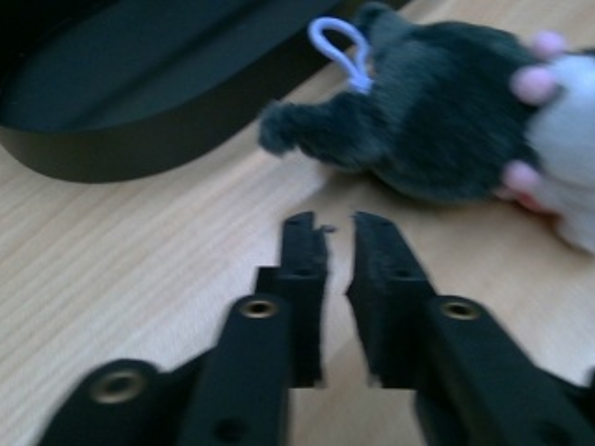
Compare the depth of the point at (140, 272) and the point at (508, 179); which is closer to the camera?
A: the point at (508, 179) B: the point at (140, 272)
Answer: A
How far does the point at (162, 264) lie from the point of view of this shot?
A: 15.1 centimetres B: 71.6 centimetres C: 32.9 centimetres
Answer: A
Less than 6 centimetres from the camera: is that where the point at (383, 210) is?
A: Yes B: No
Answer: B
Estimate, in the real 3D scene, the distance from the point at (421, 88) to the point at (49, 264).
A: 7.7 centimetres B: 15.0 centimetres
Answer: B
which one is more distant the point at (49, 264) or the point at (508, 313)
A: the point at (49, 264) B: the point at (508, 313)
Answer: A
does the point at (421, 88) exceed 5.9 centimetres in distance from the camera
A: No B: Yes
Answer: B
